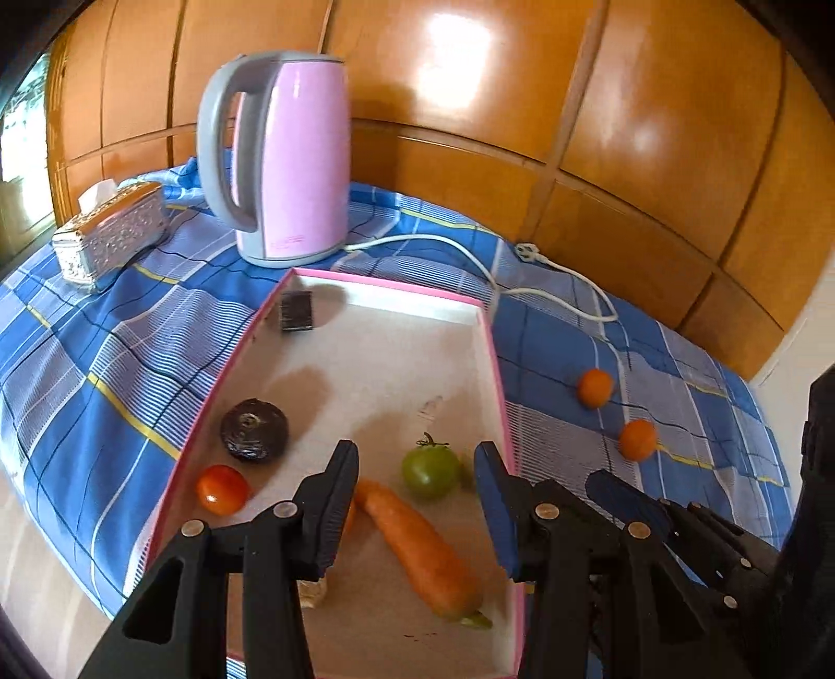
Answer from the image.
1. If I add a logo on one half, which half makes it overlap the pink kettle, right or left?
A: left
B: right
A
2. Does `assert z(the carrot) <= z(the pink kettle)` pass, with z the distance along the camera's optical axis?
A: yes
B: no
A
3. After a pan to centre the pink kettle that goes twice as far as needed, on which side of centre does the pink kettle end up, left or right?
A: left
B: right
B
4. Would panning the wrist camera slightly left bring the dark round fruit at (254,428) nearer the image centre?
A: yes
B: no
A
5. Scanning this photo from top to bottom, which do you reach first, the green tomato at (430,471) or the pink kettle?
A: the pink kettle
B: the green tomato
A
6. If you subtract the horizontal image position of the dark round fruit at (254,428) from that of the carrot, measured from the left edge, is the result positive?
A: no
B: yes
B
